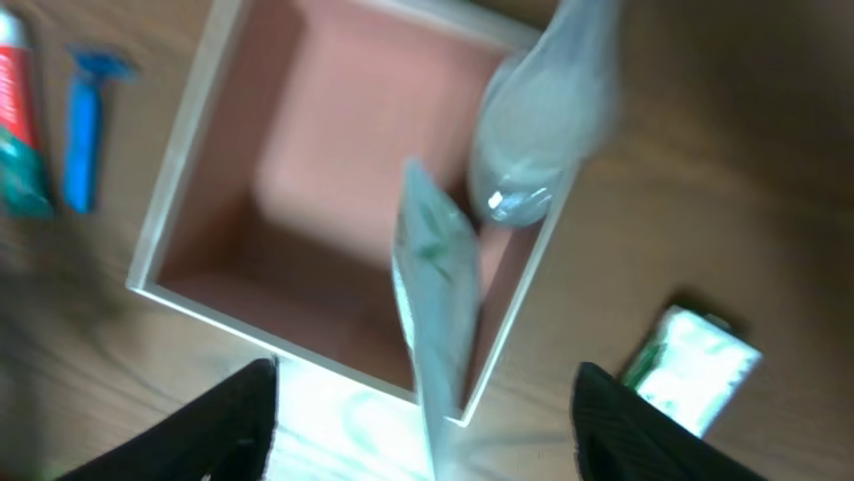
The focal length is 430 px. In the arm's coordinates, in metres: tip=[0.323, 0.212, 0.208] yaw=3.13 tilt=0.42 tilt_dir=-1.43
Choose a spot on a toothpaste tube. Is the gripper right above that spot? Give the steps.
Toothpaste tube: pixel (22, 167)
Spot straight below the gripper: (445, 283)
Error right in the picture ≈ -0.307 m
Error up in the picture ≈ 0.082 m
Picture right, in the arm's axes = (cos(yaw), sin(yaw)) = (cos(3.13), sin(3.13)) = (-1.000, 0.012)
Picture up, in the arm's axes = (-sin(yaw), cos(yaw)) = (-0.012, -1.000)
Move = error right * picture right + error up * picture up = -0.307 * (-1.000, 0.012) + 0.082 * (-0.012, -1.000) = (0.306, -0.086) m
Target = tip + move = (0.323, 0.212) + (0.306, -0.086) = (0.629, 0.126) m
Length of the move = sqrt(0.306^2 + (-0.086)^2) = 0.318 m
Lined up (within 0.02 m)? 0.318 >= 0.02, so no
